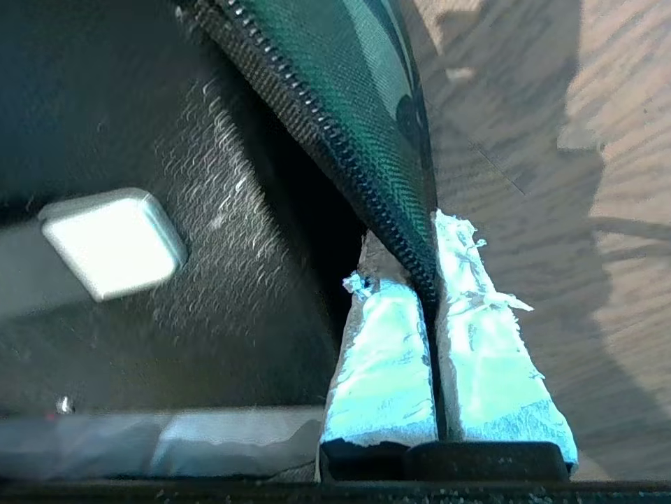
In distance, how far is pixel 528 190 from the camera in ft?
0.696

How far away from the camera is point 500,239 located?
23.2cm

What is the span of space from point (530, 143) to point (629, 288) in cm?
10.9

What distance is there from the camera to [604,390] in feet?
0.941

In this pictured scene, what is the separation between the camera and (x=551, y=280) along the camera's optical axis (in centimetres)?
24.1

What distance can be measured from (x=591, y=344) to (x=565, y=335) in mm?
19

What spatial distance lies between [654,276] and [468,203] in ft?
0.370

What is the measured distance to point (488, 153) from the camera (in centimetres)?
20.6

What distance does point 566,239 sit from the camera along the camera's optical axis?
0.734ft

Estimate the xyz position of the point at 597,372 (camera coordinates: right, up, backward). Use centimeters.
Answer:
(17.3, -7.9, -27.7)

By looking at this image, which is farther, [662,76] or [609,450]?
[609,450]

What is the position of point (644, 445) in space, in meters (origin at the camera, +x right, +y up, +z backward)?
(0.234, -0.147, -0.315)

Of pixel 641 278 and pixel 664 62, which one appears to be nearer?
pixel 664 62

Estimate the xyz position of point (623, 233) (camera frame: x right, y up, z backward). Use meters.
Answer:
(0.148, 0.010, -0.215)

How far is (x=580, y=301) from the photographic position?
0.246m

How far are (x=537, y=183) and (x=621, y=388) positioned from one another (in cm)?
17.3

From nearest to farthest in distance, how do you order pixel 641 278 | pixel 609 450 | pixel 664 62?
1. pixel 664 62
2. pixel 641 278
3. pixel 609 450

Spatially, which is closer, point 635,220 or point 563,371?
point 635,220

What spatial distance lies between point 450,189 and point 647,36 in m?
0.103

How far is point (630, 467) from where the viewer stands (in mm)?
333

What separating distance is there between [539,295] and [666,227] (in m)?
0.074

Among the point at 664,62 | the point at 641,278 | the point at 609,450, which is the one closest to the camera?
the point at 664,62

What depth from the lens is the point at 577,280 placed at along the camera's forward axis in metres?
0.238
